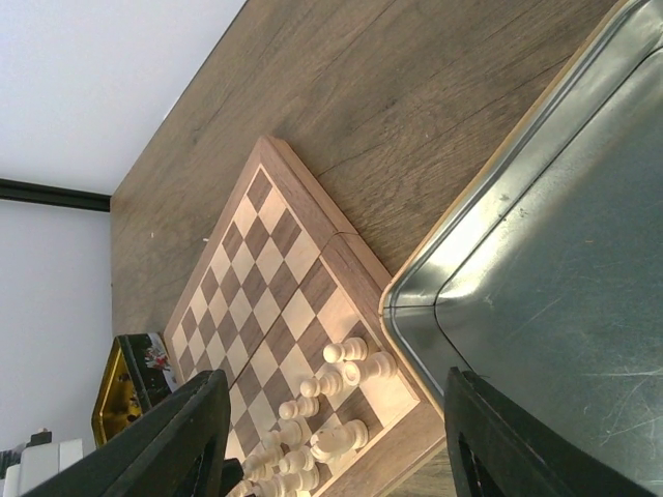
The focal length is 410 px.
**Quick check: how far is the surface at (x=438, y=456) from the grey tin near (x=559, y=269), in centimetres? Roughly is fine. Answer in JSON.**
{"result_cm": 13}

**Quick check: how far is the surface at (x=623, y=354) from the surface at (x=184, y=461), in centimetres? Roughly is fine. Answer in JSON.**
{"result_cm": 19}

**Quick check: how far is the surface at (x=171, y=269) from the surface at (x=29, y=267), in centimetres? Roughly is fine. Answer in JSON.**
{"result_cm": 38}

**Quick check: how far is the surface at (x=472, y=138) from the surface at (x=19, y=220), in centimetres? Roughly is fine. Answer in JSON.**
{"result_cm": 85}

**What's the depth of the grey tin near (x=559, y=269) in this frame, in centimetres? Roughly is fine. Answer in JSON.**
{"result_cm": 20}

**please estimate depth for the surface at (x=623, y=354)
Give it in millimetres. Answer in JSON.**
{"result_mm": 178}

